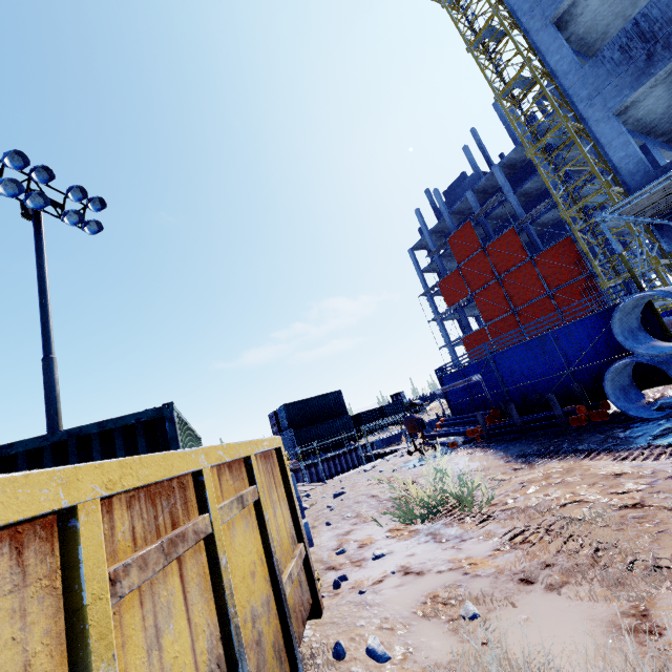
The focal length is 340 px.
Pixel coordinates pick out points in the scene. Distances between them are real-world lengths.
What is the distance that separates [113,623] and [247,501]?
1.18 meters

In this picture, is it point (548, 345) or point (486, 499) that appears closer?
point (486, 499)

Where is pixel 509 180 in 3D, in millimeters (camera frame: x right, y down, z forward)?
(21075, -18911, 40750)

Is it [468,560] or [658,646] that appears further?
[468,560]

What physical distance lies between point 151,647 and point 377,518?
5.56 meters

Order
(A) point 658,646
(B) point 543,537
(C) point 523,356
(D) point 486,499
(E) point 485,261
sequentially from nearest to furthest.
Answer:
(A) point 658,646, (B) point 543,537, (D) point 486,499, (C) point 523,356, (E) point 485,261

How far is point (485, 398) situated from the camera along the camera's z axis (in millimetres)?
11562

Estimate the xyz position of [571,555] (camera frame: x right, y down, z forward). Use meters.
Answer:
(2.09, 1.95, 2.97)

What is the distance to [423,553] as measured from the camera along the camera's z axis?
13.2 ft

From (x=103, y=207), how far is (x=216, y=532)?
1378cm

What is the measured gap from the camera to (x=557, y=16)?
10.8m

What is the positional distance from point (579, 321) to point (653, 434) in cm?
338

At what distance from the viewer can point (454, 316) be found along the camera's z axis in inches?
1873

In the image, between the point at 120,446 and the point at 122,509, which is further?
the point at 120,446

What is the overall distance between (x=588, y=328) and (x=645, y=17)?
860 centimetres

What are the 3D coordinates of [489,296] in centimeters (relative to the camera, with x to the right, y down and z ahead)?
(1758, -450, 3841)

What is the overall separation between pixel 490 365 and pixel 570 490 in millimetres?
6836

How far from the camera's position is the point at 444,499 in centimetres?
560

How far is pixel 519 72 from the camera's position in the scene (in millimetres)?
22234

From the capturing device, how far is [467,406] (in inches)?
502

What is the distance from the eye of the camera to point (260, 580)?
2135mm

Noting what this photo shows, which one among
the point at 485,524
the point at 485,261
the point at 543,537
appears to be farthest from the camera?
the point at 485,261

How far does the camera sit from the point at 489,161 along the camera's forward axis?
4659cm
